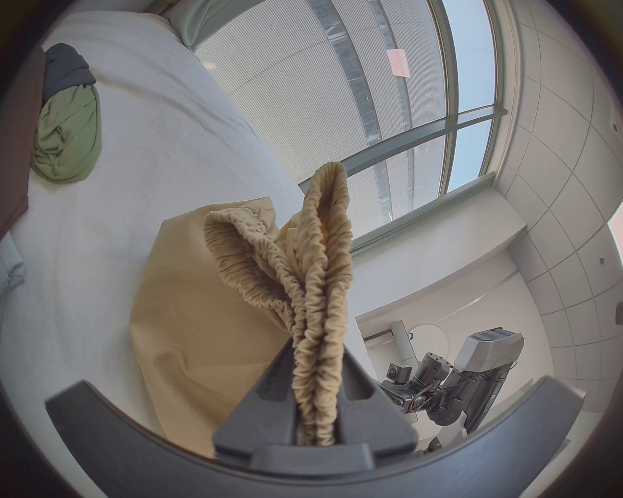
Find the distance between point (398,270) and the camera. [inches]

roughly 72.8 in

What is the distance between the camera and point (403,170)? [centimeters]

roughly 143.5 cm

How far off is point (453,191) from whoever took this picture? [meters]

roughly 1.682 m

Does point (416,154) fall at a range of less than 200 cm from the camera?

yes

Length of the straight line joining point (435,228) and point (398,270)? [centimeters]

roughly 71.4 cm

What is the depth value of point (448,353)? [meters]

roughly 1.748 m

